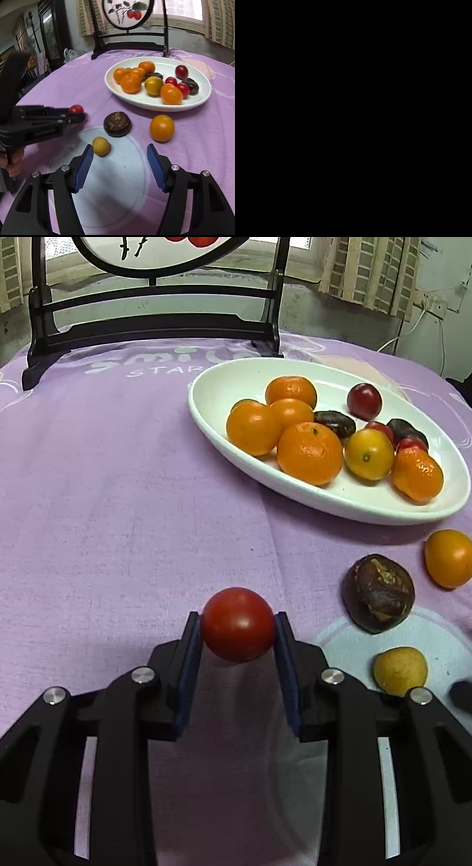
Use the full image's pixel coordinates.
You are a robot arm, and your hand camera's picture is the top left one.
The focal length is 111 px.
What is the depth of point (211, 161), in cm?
11.2
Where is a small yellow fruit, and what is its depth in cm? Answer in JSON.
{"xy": [101, 146], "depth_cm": 14.3}
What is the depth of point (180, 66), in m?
0.235
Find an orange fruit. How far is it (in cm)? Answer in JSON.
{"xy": [161, 127], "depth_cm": 13.9}
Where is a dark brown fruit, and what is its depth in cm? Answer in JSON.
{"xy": [117, 124], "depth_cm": 16.2}
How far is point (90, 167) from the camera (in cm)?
14.1
